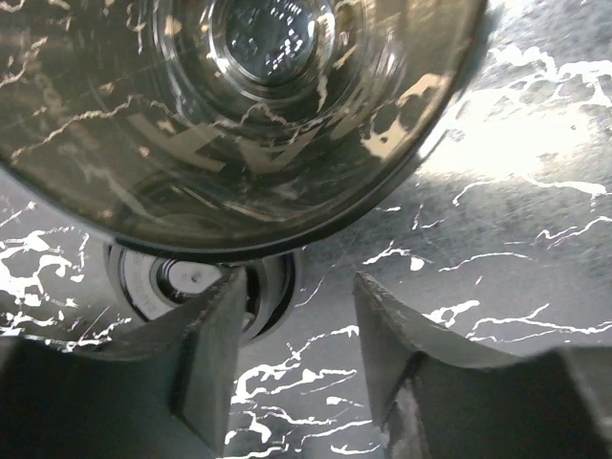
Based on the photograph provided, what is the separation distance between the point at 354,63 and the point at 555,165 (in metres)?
0.089

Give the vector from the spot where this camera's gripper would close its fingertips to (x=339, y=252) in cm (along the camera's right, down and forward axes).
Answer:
(1.6, -1.0, 1.8)

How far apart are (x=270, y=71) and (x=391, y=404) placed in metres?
0.118

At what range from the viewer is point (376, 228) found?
161 millimetres

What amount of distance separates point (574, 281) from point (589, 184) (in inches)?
1.78

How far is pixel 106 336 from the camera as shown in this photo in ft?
0.633

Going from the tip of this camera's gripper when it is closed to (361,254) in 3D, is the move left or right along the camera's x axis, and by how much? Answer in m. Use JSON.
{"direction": "right", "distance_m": 0.026}

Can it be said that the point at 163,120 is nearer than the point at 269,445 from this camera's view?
Yes

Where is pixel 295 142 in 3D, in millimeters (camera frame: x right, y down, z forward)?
(-5, -36, 148)

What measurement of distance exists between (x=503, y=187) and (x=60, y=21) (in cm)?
18.3

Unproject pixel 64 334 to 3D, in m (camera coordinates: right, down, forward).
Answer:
(-0.128, 0.053, 0.194)

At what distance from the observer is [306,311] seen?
17.9 cm

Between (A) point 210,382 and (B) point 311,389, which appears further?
(B) point 311,389

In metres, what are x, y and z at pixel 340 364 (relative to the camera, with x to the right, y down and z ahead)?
(0.017, 0.068, 0.191)

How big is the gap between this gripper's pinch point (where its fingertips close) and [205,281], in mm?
51

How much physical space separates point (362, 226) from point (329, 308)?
4.4 centimetres

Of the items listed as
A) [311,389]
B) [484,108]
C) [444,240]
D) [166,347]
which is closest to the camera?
[166,347]

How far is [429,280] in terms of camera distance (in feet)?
0.556

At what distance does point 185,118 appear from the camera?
0.484 ft

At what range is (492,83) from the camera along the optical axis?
13.7 cm

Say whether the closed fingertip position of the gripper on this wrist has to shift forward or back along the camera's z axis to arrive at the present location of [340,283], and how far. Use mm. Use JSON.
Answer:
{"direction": "forward", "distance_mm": 23}

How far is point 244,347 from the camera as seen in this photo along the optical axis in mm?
190

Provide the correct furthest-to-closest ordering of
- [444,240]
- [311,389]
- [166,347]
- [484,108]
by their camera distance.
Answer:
1. [311,389]
2. [444,240]
3. [484,108]
4. [166,347]

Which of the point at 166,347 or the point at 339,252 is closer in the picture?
the point at 166,347

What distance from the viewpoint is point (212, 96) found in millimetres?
144

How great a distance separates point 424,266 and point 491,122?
0.213ft

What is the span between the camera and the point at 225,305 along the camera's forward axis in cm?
10.5
